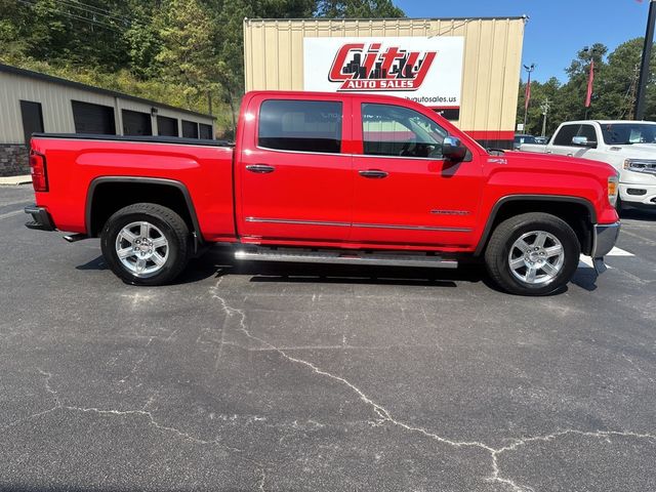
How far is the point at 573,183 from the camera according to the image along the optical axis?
474 cm

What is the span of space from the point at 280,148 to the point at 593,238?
332cm

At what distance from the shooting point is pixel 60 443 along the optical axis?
2.52m

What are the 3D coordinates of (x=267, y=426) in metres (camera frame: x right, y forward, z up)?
(-0.35, 2.71, -1.03)

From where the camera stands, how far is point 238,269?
5.79m

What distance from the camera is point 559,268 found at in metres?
4.88

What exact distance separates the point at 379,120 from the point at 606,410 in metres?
3.17

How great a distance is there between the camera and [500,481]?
7.61 feet

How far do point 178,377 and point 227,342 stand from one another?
1.95 feet

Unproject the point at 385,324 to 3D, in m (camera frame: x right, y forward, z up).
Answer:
(0.51, 4.17, -0.68)

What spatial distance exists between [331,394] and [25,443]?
1.71 m

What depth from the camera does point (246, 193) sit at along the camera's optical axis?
4762mm

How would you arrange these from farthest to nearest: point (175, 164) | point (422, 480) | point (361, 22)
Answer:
1. point (361, 22)
2. point (175, 164)
3. point (422, 480)

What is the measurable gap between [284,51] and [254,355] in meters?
10.3

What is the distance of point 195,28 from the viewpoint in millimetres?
37156

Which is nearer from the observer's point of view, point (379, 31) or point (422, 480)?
point (422, 480)

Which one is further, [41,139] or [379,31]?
[379,31]

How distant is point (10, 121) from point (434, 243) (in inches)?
690

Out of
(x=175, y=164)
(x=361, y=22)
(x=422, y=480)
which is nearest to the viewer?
(x=422, y=480)

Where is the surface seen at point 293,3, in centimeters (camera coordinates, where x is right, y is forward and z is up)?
(-292, 4059, 2062)

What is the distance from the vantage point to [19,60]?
3159 cm

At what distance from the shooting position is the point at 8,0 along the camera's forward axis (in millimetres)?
32406

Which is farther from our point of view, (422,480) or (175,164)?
(175,164)
